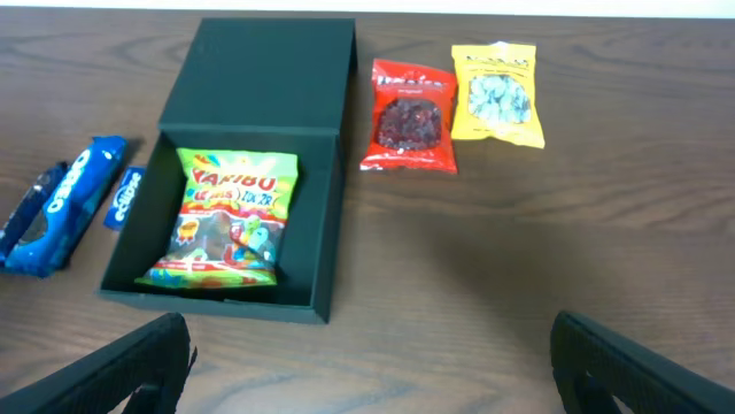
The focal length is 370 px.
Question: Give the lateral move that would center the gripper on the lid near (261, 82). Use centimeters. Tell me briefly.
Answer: That's 12.0 cm to the left.

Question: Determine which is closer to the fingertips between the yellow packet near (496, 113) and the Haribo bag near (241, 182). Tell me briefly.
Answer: The Haribo bag sits closer.

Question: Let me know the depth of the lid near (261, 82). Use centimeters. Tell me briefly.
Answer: Maybe 42.4 cm.

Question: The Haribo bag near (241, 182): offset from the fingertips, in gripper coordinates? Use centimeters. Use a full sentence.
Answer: Shift 14.1 cm to the left, 8.1 cm down and 32.2 cm forward.

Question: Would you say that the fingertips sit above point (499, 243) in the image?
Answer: No.

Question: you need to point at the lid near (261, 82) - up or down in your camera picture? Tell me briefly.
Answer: Up.

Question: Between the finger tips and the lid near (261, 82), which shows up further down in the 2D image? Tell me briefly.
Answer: In the 2D image, the finger tips appear further down.

